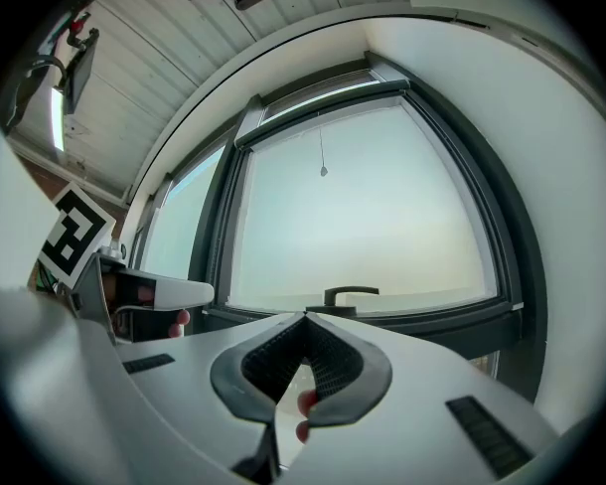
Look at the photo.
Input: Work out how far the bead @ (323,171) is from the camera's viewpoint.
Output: around 491 millimeters
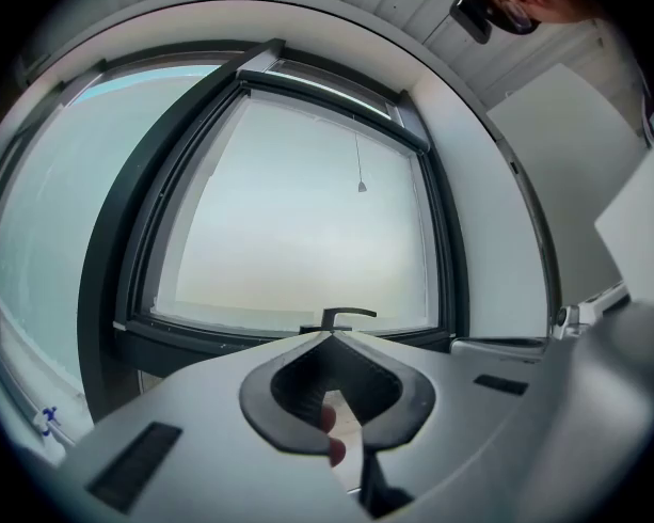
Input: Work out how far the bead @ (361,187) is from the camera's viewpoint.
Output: around 495 millimeters
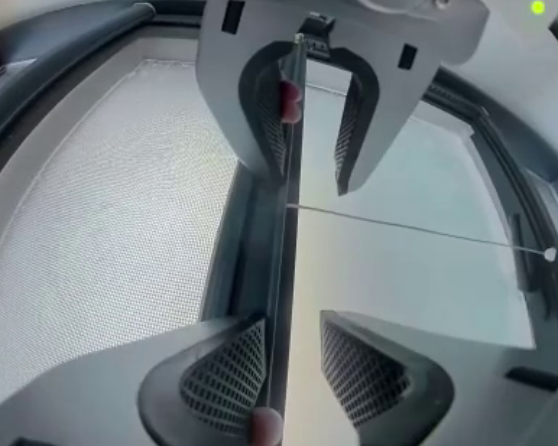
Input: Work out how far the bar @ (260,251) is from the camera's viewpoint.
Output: around 127 millimeters
